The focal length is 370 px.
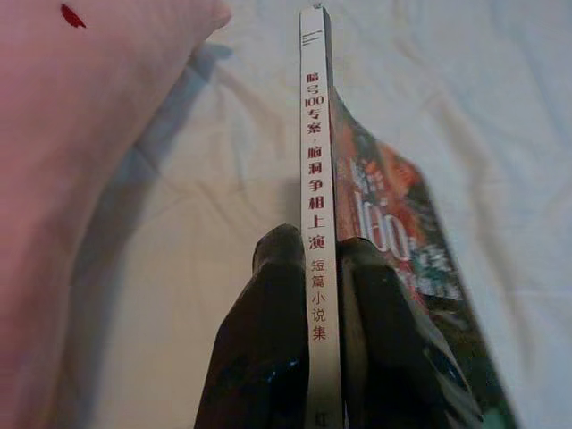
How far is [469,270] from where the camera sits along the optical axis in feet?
0.672

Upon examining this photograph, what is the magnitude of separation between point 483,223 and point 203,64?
259 mm

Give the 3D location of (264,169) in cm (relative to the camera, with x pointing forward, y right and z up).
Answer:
(24.9, -1.7, 3.1)

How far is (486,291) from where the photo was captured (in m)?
0.197

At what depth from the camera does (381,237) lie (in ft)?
0.572

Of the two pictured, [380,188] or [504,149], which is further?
[504,149]

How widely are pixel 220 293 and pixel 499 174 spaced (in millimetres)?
199

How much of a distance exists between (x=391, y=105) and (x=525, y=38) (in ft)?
0.583

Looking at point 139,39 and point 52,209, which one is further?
point 139,39

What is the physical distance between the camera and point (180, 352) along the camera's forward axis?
178 millimetres

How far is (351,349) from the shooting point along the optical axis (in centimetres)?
6.6

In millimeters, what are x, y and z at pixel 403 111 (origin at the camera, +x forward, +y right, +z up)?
(286, 88, 82)

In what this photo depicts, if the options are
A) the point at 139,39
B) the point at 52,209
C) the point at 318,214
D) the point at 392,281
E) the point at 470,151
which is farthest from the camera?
the point at 470,151

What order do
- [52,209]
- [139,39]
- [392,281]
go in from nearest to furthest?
[392,281] → [52,209] → [139,39]

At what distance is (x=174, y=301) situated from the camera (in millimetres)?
193

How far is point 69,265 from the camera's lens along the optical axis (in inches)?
5.65

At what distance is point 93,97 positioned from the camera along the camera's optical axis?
15.7 centimetres

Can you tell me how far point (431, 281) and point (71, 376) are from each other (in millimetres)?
181

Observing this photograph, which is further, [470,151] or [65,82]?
[470,151]

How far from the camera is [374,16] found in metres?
0.375

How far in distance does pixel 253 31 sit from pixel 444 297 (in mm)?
301

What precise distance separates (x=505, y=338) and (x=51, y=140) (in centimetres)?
22.2

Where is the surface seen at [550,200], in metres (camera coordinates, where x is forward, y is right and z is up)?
(0.234, 0.167, 0.010)
